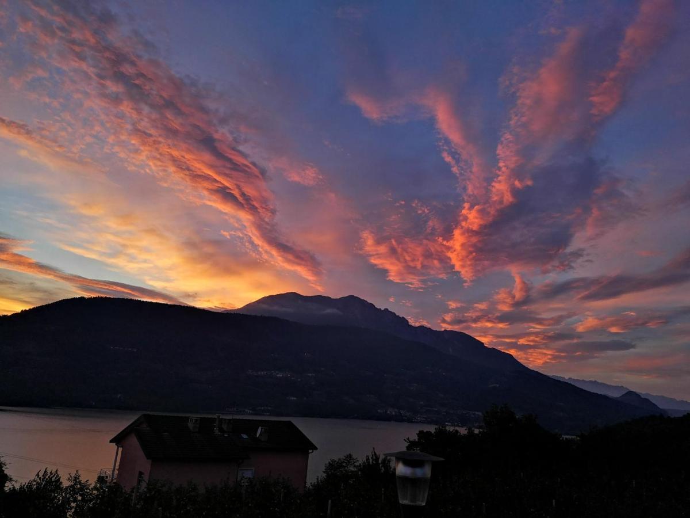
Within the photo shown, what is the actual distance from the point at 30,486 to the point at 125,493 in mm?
4291

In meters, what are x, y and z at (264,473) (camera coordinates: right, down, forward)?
(-6.13, 16.31, 34.81)

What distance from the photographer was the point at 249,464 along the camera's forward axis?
34.0 metres

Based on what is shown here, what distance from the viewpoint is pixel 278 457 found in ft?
117

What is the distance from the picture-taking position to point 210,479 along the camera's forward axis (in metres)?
31.0

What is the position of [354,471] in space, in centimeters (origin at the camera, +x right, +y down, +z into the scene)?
(67, 1492, 3228)

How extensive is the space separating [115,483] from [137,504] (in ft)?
5.21

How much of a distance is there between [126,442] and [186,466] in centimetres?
650

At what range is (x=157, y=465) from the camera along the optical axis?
2930cm

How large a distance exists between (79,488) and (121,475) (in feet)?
65.2

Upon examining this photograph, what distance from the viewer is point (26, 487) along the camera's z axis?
16.9 m

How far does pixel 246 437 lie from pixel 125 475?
867 centimetres

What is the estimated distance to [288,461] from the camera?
119 feet

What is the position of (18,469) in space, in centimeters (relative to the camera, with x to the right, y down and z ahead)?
(-4746, 3060, 6656)

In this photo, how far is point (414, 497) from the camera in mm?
7289

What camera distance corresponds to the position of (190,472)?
3045 cm

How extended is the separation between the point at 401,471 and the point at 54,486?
15246 mm

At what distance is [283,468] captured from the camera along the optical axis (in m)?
35.8
